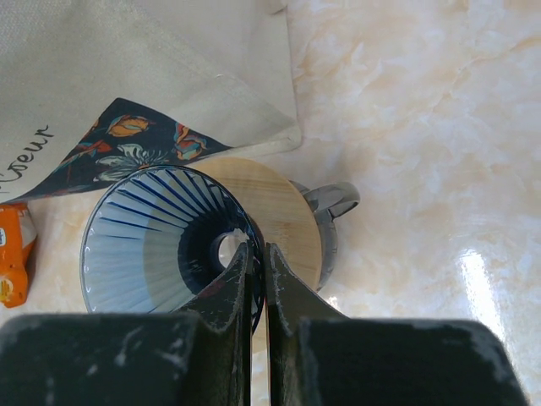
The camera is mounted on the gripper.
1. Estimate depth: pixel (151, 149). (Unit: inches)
10.0 in
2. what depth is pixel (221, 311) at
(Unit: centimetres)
7.6 cm
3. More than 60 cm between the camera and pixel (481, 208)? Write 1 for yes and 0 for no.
0
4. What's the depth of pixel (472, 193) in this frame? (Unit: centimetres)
24.7 cm
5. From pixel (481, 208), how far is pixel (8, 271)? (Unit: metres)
0.492 m
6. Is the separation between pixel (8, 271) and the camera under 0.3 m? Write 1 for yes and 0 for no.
0
